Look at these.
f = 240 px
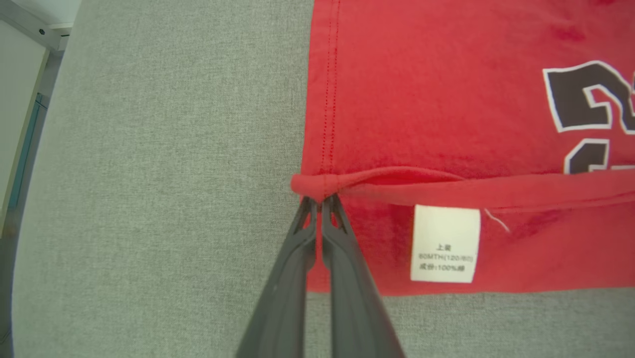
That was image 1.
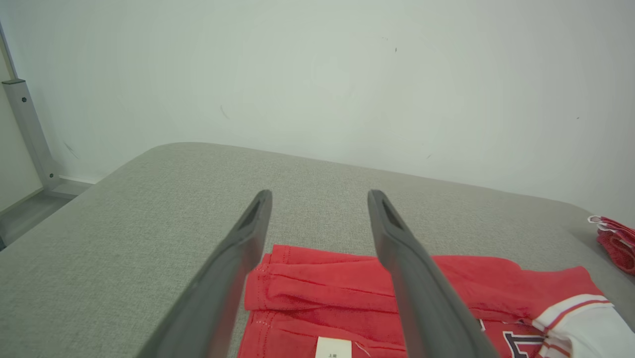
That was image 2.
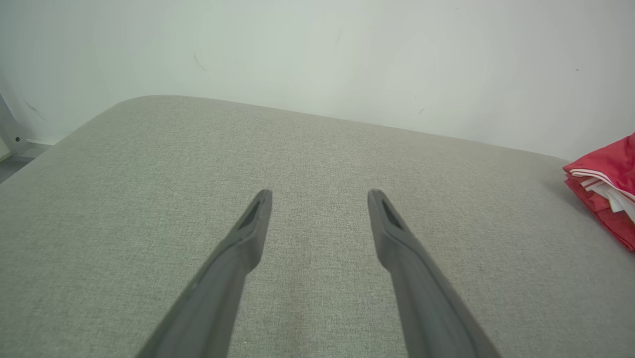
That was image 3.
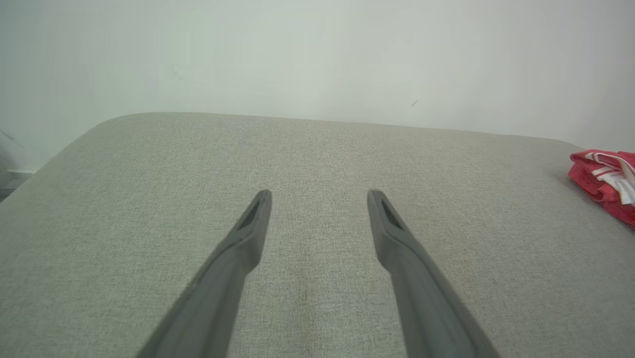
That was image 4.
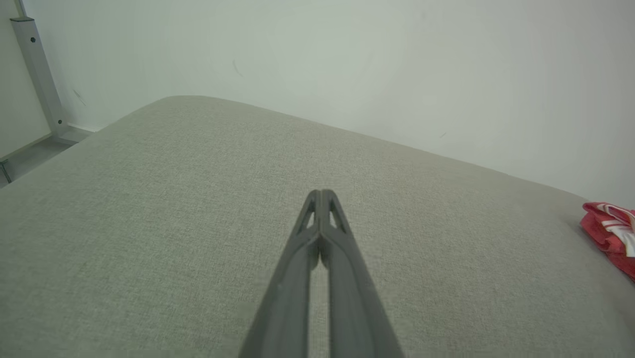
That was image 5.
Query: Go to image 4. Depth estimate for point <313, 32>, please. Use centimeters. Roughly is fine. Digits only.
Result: 50
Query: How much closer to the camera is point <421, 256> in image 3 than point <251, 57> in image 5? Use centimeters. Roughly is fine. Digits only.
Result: 51
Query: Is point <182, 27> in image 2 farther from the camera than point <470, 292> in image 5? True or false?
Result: true
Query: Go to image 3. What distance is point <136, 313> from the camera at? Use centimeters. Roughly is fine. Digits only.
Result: 16
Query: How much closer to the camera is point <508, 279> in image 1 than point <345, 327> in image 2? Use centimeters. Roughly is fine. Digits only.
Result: 9
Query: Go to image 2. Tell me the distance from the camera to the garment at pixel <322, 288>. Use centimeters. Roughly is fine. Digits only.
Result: 21
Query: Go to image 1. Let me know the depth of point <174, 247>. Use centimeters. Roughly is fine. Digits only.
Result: 14
